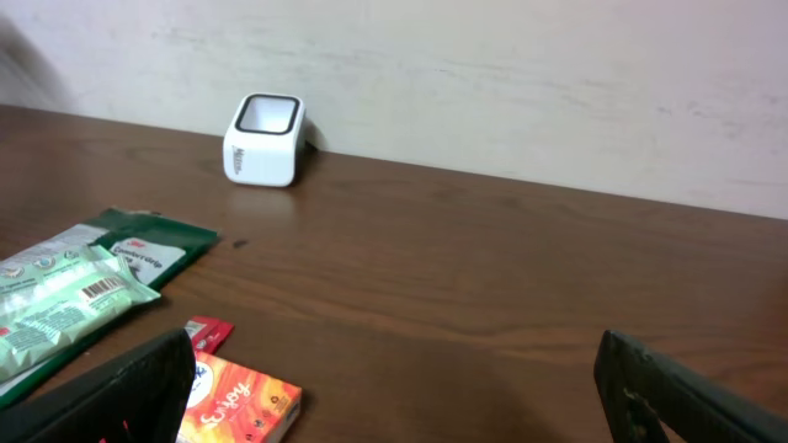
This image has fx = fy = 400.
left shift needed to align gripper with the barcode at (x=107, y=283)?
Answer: yes
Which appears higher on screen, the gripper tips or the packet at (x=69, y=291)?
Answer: the packet at (x=69, y=291)
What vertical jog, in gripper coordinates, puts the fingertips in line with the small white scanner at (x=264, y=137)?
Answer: 3.8 centimeters down
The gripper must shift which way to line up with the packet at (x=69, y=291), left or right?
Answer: left
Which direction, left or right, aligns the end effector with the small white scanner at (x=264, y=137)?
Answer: left
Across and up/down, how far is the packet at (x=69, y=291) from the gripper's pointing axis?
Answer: 22.7 centimeters left and 9.0 centimeters down
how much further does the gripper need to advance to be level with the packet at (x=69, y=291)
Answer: roughly 15.9 centimeters
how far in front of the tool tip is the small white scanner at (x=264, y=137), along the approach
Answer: roughly 40.7 centimeters
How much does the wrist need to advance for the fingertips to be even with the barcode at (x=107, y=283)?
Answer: roughly 17.2 centimeters
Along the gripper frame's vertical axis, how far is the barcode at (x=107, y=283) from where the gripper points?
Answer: 9.3 centimeters down
